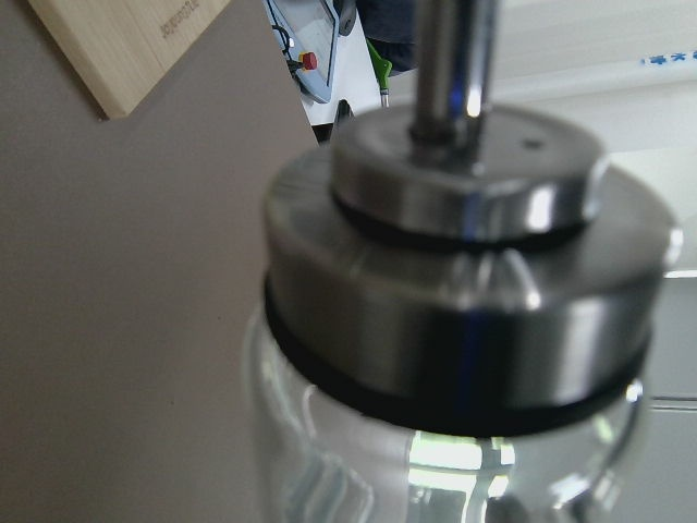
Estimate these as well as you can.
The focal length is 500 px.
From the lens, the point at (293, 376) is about 34 cm away.
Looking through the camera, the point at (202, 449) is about 45 cm away.
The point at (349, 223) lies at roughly 33 cm from the camera.
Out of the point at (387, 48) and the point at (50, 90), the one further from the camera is the point at (387, 48).
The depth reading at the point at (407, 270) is 29 cm.
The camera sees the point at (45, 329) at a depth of 32 cm.
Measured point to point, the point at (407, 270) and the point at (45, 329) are 23 cm apart.
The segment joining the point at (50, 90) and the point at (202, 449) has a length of 31 cm.
